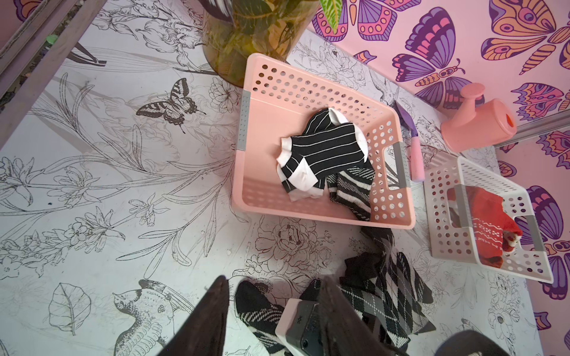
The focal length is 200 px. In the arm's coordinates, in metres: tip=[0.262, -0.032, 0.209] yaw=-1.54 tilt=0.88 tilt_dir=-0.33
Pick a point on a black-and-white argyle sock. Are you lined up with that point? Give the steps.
Black-and-white argyle sock: at (260, 314)
Where the gripper would land if lowered vertically: (216, 263)
Error right in the picture ≈ 0.050 m
Error up in the picture ≈ -0.054 m
Picture right, in the arm's axes = (cos(yaw), sin(yaw)) = (cos(-1.54), sin(-1.54)) = (0.031, -1.000)
Picture up, in the arm's axes = (-sin(yaw), cos(yaw)) = (1.000, 0.031)
Move = error right · picture right + error up · picture up = 0.050 · (0.031, -1.000) + (-0.054) · (1.000, 0.031) = (-0.052, -0.052) m
Target = tip + move = (0.262, -0.032) + (-0.052, -0.052) = (0.210, -0.084) m
Distance to move = √((-0.052)² + (-0.052)²) = 0.074 m
Lined up (within 0.02 m)? 0.074 ≥ 0.02, so no
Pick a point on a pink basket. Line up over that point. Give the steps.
Pink basket: at (283, 95)
Where the gripper would land if lowered vertically: (216, 263)
Error right in the picture ≈ 0.086 m
Error up in the picture ≈ 0.253 m
Picture right, in the arm's axes = (cos(yaw), sin(yaw)) = (cos(-1.54), sin(-1.54)) = (0.031, -1.000)
Picture up, in the arm's axes = (-sin(yaw), cos(yaw)) = (1.000, 0.031)
Move = error right · picture right + error up · picture up = 0.086 · (0.031, -1.000) + 0.253 · (1.000, 0.031) = (0.256, -0.078) m
Target = tip + move = (0.262, -0.032) + (0.256, -0.078) = (0.518, -0.110) m
Distance to move = √(0.256² + (-0.078)²) = 0.268 m
Lined up before moving (within 0.02 m)? 0.268 ≥ 0.02, so no
